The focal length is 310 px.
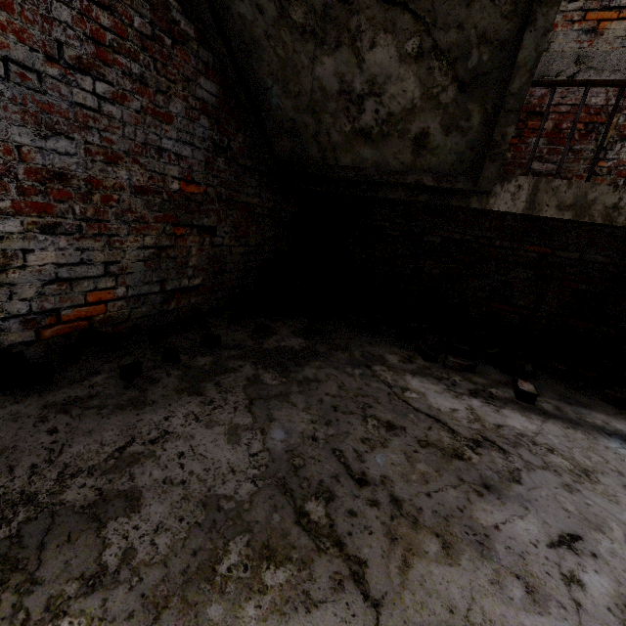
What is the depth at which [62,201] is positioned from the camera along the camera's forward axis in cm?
190

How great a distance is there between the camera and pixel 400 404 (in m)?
2.18

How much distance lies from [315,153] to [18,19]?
232 cm

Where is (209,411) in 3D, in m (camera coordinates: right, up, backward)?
(-0.59, -0.56, -1.78)

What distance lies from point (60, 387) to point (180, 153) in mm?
1940

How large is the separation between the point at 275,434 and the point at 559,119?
5.01 m

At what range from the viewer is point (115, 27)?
1926mm

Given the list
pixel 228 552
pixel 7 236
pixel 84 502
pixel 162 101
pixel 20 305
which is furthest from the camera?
pixel 162 101

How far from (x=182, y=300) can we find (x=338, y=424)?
78.0 inches

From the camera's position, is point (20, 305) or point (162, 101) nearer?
point (20, 305)

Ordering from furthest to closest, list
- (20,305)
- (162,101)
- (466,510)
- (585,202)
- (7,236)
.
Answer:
(585,202) → (162,101) → (20,305) → (7,236) → (466,510)

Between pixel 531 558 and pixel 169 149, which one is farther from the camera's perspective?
pixel 169 149

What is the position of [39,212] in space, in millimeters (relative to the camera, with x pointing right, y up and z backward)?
(-1584, 581, -1813)

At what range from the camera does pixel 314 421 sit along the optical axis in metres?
1.85

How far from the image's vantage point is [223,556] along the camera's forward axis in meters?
1.06

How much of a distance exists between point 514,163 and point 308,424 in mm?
4465

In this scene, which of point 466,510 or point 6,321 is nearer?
point 466,510

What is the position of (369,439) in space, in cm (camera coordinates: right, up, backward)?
(32, -71, -176)

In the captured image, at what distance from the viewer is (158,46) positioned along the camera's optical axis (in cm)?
219

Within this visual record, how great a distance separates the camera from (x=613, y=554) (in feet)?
4.28

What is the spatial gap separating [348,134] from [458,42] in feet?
3.64

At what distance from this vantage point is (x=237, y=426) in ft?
5.55

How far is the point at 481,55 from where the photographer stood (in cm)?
204
